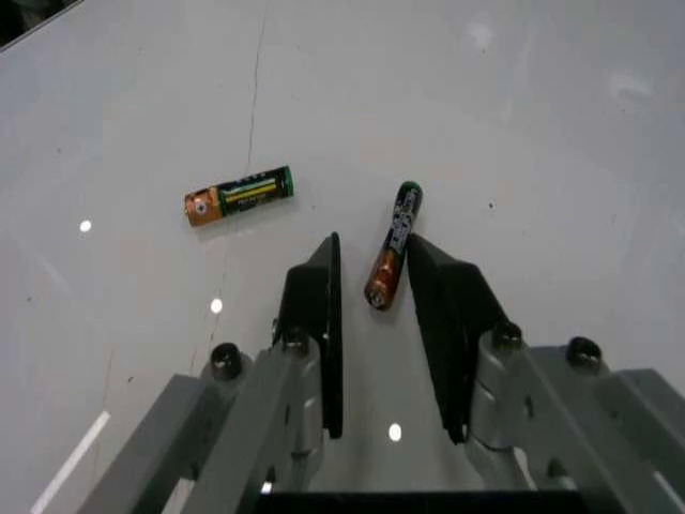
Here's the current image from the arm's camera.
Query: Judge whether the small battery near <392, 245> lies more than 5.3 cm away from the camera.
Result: yes
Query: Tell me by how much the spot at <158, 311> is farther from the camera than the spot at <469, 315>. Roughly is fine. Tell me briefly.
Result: By about 3 cm.
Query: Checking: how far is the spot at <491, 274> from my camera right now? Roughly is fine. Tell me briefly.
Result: It's 13 cm away.
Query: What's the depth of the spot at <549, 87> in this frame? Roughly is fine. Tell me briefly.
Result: Maybe 18 cm.
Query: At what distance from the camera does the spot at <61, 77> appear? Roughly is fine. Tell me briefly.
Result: Estimated at 19 cm.
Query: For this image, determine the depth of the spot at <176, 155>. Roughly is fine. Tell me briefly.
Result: Roughly 16 cm.
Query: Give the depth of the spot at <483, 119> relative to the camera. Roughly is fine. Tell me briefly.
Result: About 17 cm from the camera.
